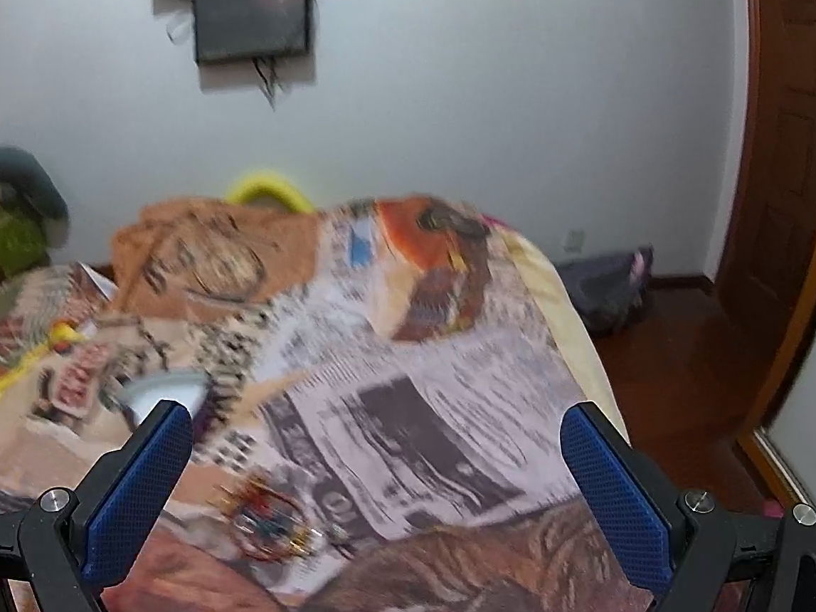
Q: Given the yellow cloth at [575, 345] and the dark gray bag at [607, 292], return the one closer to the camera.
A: the yellow cloth
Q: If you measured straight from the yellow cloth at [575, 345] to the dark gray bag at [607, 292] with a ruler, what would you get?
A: approximately 105.6 cm
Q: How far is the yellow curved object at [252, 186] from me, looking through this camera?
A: approximately 149.5 cm
